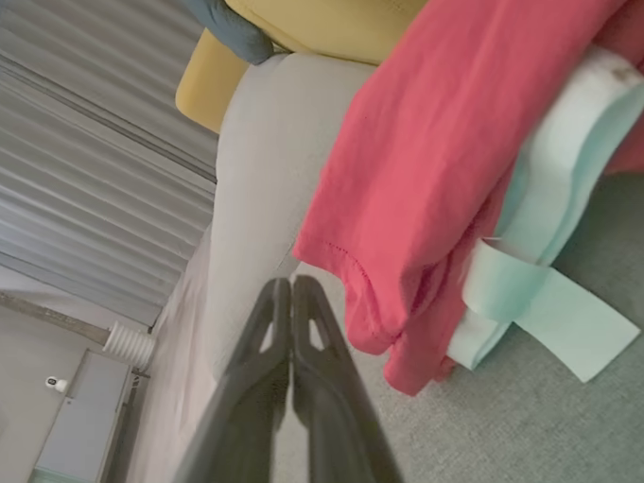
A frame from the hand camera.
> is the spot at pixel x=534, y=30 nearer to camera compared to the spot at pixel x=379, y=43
yes
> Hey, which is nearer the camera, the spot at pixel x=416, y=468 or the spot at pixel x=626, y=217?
the spot at pixel x=626, y=217
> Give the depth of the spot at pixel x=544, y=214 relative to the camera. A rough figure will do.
0.17 m
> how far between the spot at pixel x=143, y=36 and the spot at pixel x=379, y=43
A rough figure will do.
3.37 m
